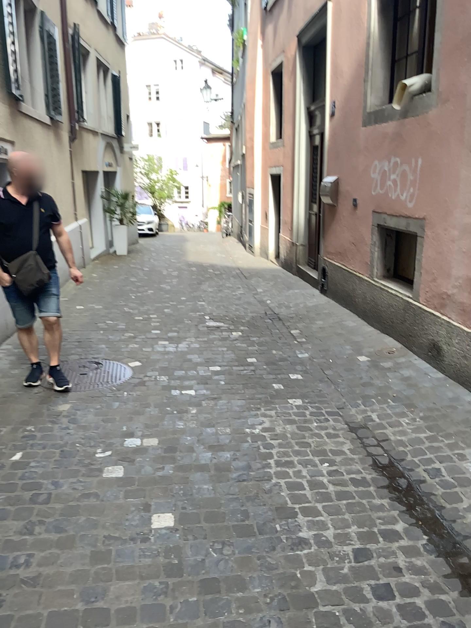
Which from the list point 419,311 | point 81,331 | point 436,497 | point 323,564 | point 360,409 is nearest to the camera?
point 323,564

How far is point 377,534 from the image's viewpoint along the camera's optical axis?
2160 mm

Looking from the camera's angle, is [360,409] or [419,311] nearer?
[360,409]

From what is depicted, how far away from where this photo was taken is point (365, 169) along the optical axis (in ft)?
16.4

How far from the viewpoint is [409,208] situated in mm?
4168

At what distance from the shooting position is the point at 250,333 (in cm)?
491

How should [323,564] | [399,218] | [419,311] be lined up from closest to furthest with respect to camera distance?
[323,564], [419,311], [399,218]

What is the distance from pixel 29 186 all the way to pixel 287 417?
2.25 m

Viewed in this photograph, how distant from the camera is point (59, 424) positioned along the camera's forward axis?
304 cm

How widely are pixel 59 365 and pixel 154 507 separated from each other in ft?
6.50

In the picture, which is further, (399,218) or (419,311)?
(399,218)

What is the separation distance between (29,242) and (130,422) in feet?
4.55

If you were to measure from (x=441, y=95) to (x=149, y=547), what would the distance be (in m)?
3.40

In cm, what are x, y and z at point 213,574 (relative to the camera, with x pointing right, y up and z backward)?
(-8, -98, -192)

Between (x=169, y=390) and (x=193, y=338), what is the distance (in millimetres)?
1180

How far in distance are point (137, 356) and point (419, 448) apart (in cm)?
235

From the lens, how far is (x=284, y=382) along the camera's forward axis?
149 inches

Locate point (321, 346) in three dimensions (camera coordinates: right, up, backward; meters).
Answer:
(0.75, -0.34, -4.52)

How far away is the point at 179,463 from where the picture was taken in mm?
2662

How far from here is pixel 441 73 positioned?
142 inches

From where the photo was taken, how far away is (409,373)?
12.5 feet

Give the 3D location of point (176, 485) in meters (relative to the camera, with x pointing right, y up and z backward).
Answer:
(-0.27, -0.84, -2.47)
